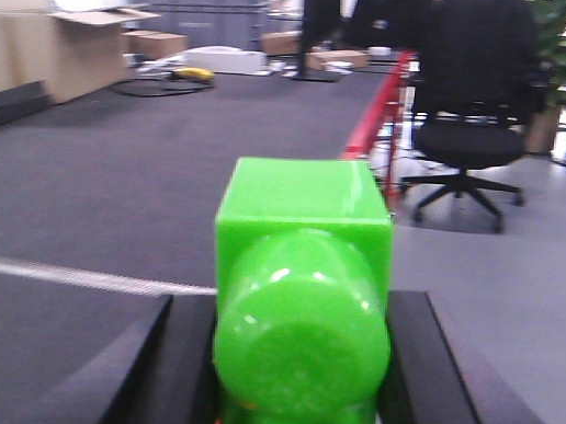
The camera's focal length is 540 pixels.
> Report the depth value at the green block @ column 305, row 264. A rough figure will do. Tell me briefly.
The range from the camera to the green block @ column 305, row 264 is 0.09m.
> What's the distance to the surface at column 305, row 407 from the camera position? A rough figure will do. Tell me briefly.
In this image, the depth of the surface at column 305, row 407 is roughly 0.09m.
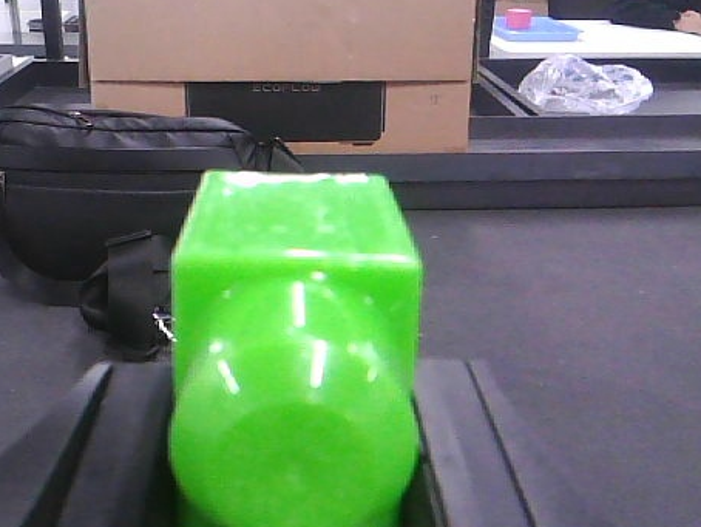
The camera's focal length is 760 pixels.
> Report the depth value at the surface at column 629, row 229. A rough figure will do. Tell me briefly.
The range from the camera to the surface at column 629, row 229 is 0.94m.
> What's the distance to the bright green block @ column 297, row 292 from the camera position? A rough figure will do. Tell me briefly.
In this image, the depth of the bright green block @ column 297, row 292 is roughly 0.09m.
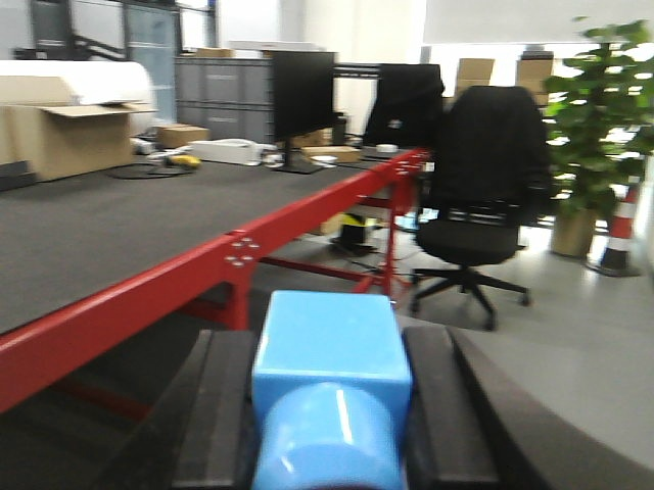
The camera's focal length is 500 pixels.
> Report the depth value at the blue block @ column 330, row 352. A rough figure will do. Tell me briefly.
The range from the camera to the blue block @ column 330, row 352 is 0.10m.
> What's the distance to the surface at column 190, row 464 from the camera position? A rough figure will do. Tell me briefly.
In this image, the depth of the surface at column 190, row 464 is roughly 0.07m.
